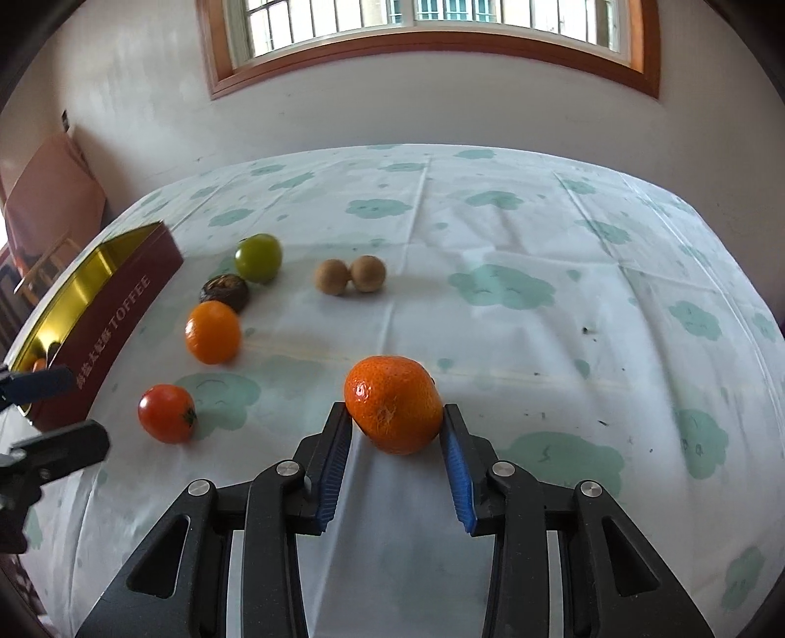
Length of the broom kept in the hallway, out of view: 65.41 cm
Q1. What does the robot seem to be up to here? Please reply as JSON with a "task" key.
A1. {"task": "gripping a round fruit between two jaws, perhaps to pick it up or move it"}

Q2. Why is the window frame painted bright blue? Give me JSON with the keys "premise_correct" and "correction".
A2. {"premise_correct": false, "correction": "The window frame is a reddish-brown colour, not bright blue."}

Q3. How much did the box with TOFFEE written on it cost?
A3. Can't tell from the photo.

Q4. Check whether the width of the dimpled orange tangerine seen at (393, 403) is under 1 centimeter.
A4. No.

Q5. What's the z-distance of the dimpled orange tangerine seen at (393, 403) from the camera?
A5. 9.5 centimeters.

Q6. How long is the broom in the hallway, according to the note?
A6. The note gives the broom's length as 65.41 cm.

